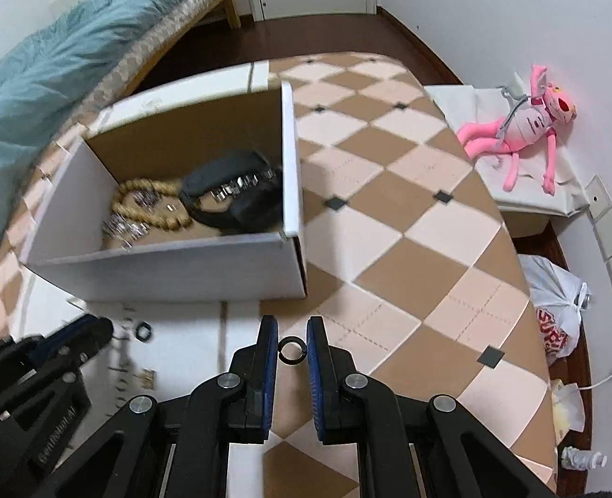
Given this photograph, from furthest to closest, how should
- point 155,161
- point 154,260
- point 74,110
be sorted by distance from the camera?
point 74,110
point 155,161
point 154,260

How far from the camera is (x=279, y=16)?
1.648 m

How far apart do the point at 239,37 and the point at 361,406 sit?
2079 millimetres

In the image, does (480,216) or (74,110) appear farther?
(74,110)

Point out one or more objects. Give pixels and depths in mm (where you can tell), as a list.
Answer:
- checkered cloth [410, 238]: 184 mm
- pink plush toy [522, 130]: 504 mm
- gold earring [148, 378]: 150 mm
- plastic bag [555, 308]

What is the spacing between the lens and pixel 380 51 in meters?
1.239

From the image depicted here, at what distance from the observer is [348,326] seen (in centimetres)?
16.0

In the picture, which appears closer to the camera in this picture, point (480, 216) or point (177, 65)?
point (480, 216)

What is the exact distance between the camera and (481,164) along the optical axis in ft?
1.747

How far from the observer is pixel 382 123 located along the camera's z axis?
0.244m

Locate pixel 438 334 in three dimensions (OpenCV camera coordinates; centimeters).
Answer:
(7.8, 5.0, 15.2)

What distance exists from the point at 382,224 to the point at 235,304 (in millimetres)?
110

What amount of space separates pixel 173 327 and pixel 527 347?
228mm

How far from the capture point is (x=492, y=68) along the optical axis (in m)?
0.677

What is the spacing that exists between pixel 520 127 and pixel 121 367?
82.3cm

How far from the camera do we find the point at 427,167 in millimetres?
214

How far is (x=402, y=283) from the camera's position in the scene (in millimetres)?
170

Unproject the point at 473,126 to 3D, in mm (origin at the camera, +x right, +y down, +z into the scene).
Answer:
(408, -295, 565)
